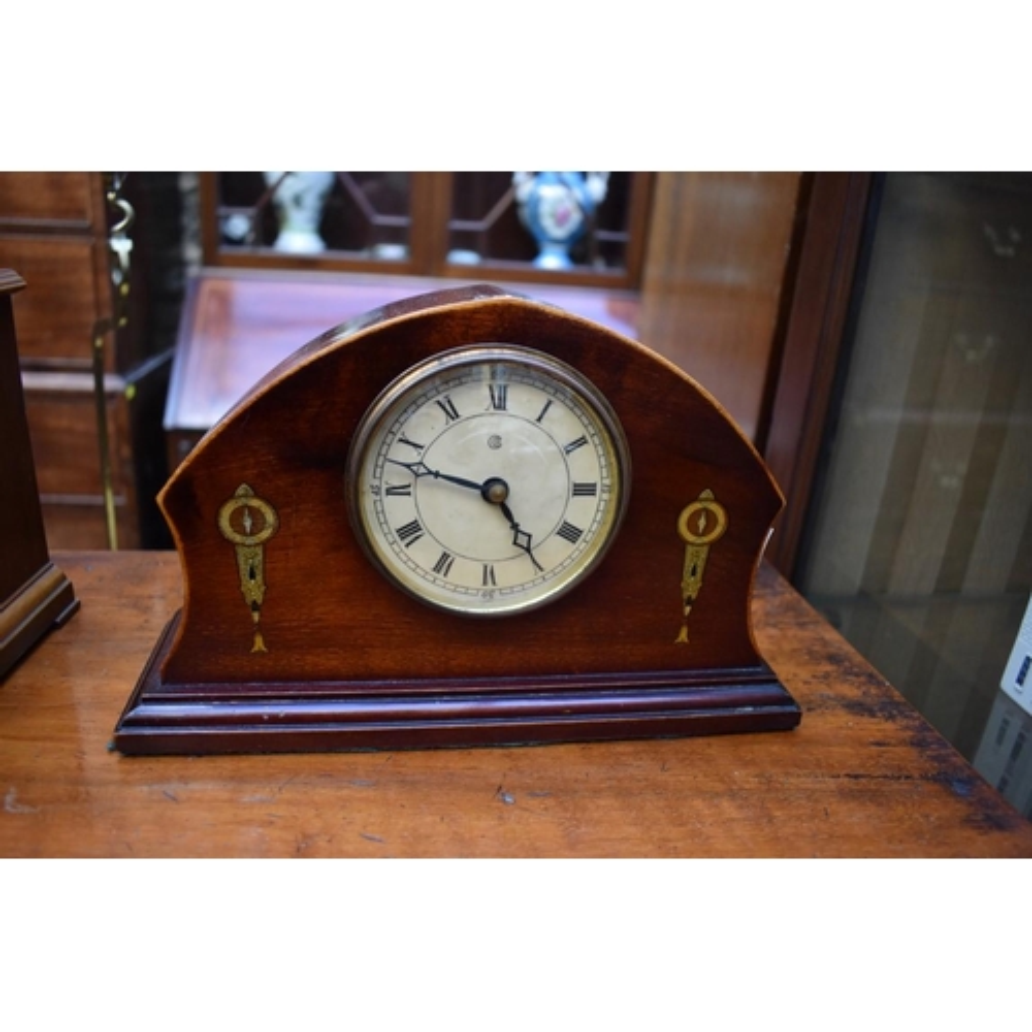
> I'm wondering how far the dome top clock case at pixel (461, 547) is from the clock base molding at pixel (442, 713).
The estimated distance from the dome top clock case at pixel (461, 547) to the clock base molding at pixel (442, 713) is 2.5 inches.
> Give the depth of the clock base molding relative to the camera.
The distance from the camera to the clock base molding is 21.8 inches.
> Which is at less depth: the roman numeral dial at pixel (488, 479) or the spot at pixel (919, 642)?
The nearer to the camera, of the roman numeral dial at pixel (488, 479) and the spot at pixel (919, 642), is the roman numeral dial at pixel (488, 479).
